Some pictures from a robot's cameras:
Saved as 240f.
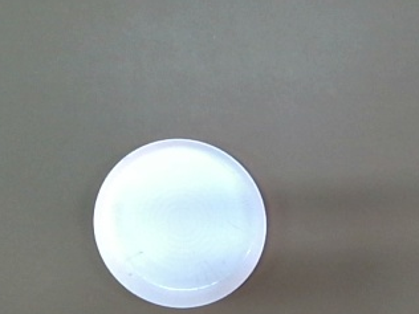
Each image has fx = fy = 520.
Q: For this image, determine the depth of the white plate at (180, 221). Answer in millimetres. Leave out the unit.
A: 559
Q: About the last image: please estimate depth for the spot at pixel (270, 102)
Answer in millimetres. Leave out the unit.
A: 546
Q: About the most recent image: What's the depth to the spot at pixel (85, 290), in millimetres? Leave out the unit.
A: 580
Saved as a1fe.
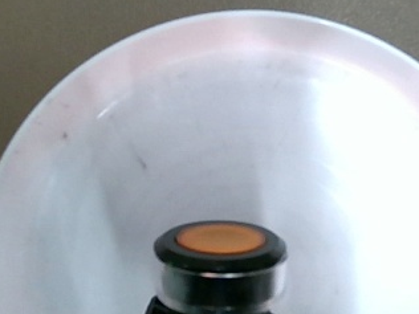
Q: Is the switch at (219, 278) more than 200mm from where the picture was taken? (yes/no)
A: no
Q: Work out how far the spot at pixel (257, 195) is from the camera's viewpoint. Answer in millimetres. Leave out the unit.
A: 172
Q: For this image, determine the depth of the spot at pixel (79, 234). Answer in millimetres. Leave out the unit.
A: 179
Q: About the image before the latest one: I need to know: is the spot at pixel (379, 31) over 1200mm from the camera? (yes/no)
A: no
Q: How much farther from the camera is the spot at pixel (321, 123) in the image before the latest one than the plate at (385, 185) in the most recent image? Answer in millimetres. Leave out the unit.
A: 375
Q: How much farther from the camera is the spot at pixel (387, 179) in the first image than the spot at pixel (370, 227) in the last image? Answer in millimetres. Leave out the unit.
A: 369
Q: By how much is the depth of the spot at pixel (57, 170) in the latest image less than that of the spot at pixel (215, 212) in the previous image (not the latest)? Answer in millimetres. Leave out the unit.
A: 379
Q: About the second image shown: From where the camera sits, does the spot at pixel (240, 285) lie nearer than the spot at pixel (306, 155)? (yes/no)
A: yes
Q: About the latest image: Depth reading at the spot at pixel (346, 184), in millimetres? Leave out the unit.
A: 169
